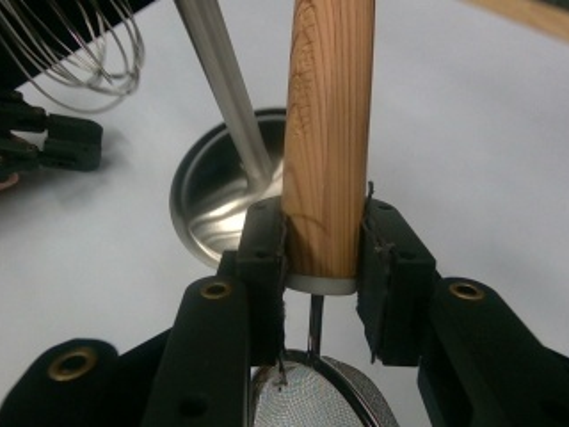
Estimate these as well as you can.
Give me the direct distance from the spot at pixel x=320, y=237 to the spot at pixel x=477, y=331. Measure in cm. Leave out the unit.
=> 4.0
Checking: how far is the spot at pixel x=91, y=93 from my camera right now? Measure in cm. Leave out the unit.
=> 37.9
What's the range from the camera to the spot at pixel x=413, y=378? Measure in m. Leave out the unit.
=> 0.214
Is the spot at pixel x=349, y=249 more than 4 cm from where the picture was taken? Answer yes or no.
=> yes
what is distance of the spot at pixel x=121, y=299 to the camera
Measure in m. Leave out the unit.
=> 0.265
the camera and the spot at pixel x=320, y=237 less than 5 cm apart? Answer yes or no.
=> no
